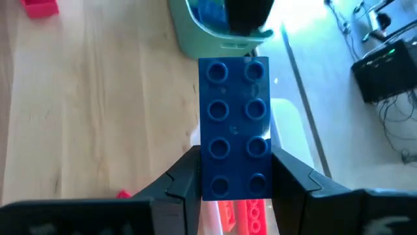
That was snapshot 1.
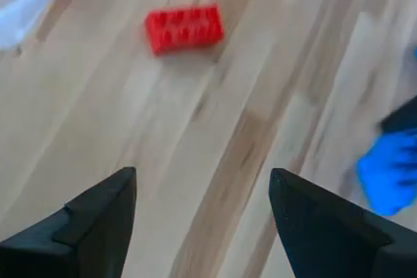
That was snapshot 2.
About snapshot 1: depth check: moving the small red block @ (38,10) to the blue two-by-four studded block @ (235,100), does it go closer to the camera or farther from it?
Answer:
Closer.
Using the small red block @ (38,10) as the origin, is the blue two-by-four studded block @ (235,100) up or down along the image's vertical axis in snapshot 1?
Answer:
Down.
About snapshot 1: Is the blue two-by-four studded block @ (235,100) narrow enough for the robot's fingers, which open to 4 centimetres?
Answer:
Yep.
